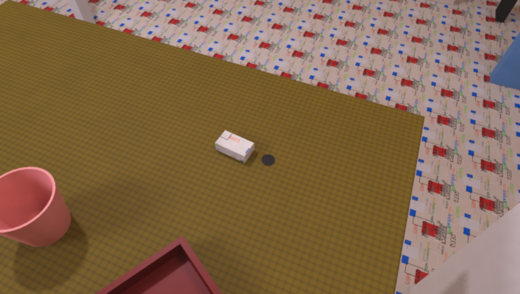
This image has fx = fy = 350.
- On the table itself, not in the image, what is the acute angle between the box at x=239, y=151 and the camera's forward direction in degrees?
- 62 deg
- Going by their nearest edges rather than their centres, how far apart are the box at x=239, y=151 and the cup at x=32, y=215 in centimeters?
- 21.8 cm
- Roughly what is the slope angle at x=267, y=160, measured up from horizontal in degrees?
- 0 deg
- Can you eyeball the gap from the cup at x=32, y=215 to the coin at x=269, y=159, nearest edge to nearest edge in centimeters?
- 27.7 cm
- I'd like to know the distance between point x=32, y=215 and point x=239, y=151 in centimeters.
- 29.9 cm
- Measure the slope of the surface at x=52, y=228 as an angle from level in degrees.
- 80 deg
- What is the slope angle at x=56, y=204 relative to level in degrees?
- 80 deg
